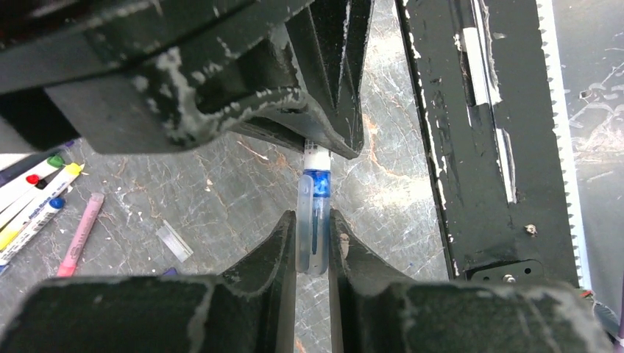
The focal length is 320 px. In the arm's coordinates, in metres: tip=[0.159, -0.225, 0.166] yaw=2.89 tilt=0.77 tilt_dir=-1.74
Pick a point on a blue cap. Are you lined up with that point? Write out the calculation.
Blue cap: at (315, 228)
Where the gripper would land if lowered vertically: (326, 178)
Offset right in the picture ≈ 0.003 m
Offset up in the picture ≈ 0.002 m
Picture right, in the arm's axes = (cos(yaw), sin(yaw)) = (cos(2.89), sin(2.89)) = (-0.969, 0.249)
Picture up, in the arm's axes = (-sin(yaw), cos(yaw)) = (-0.249, -0.969)
Move = offset right × picture right + offset up × picture up = 0.003 × (-0.969, 0.249) + 0.002 × (-0.249, -0.969) = (-0.003, -0.001) m
Goal = tip + move = (0.159, -0.225) + (-0.003, -0.001) = (0.156, -0.226) m
Distance to move = √((-0.003)² + (-0.001)²) = 0.003 m
Lined up (within 0.02 m)? 0.003 < 0.02, so yes
